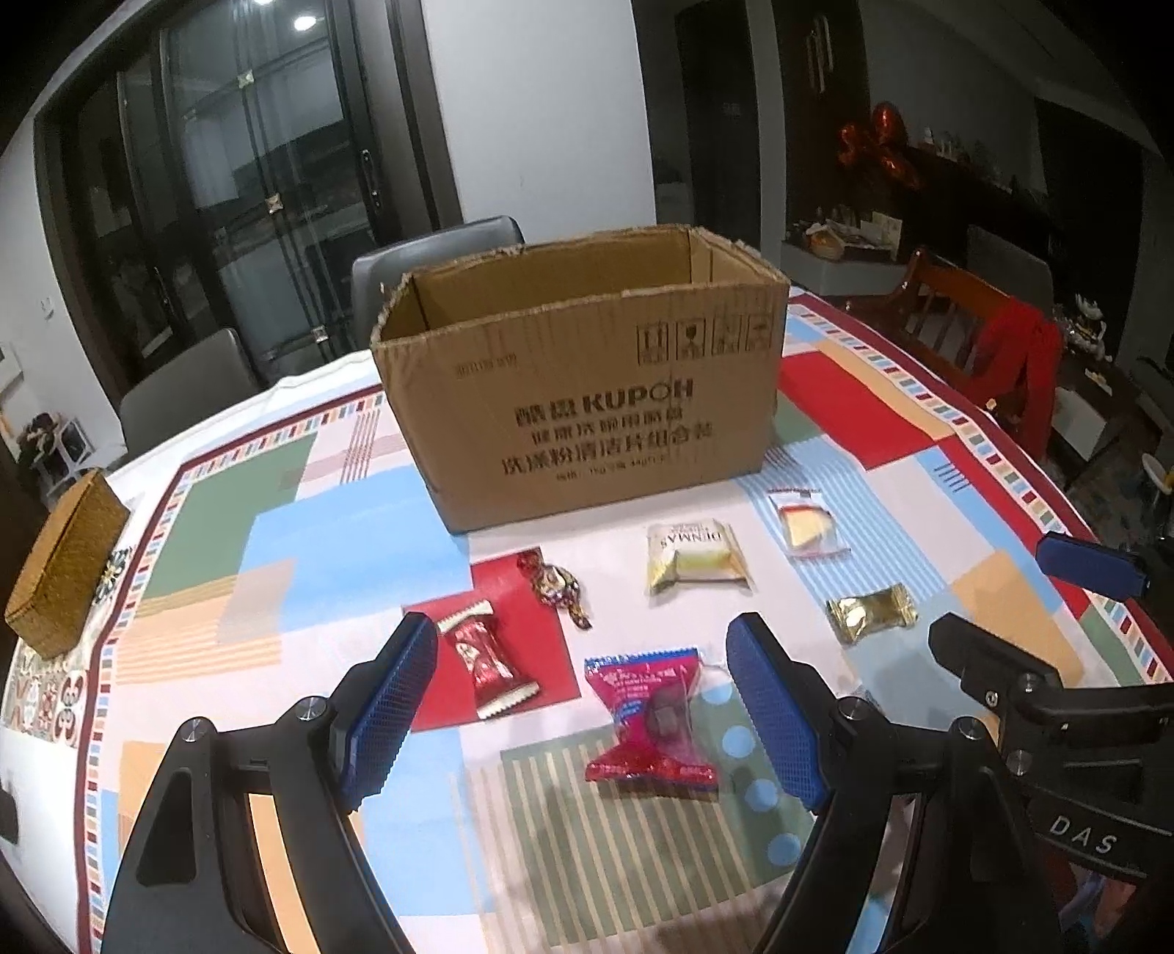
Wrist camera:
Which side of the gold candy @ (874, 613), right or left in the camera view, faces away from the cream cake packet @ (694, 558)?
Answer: right
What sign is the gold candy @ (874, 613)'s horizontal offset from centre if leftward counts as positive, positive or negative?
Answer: negative
